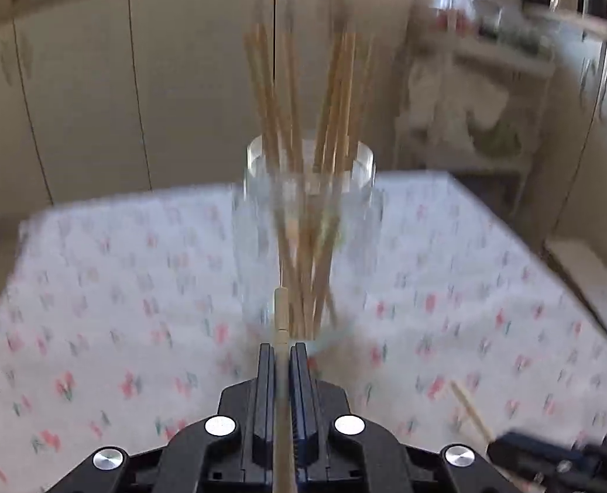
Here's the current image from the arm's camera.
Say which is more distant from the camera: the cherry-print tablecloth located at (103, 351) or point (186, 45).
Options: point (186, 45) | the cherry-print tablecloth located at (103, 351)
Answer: point (186, 45)
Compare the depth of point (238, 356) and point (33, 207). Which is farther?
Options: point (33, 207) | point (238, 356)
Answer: point (33, 207)
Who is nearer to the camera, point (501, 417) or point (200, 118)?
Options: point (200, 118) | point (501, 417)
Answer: point (501, 417)
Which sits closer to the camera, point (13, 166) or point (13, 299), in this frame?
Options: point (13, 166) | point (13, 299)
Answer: point (13, 299)
